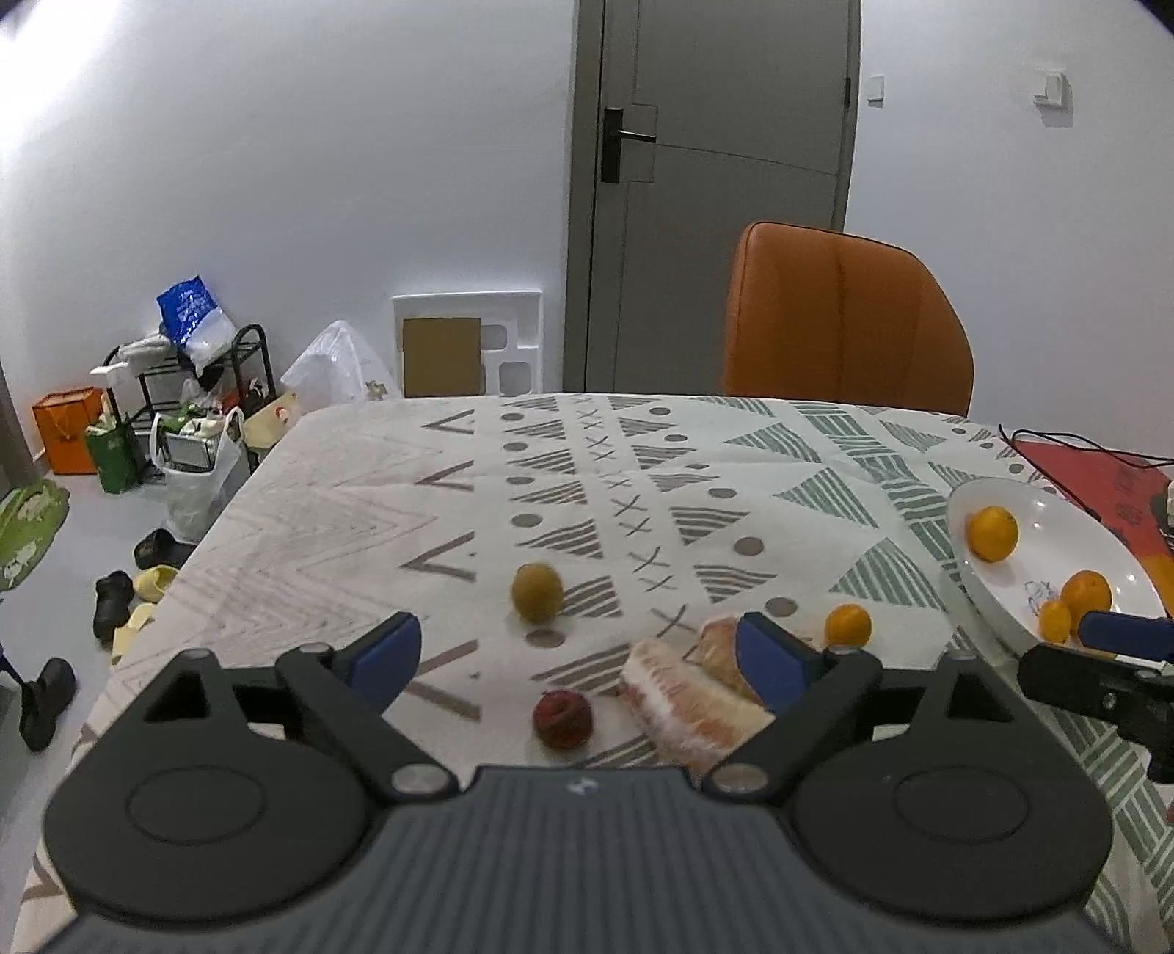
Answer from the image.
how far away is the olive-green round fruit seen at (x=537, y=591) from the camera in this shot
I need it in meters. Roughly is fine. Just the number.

0.25

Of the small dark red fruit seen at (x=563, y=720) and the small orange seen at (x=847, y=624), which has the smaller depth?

small dark red fruit

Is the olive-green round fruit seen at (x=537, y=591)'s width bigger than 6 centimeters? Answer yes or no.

No

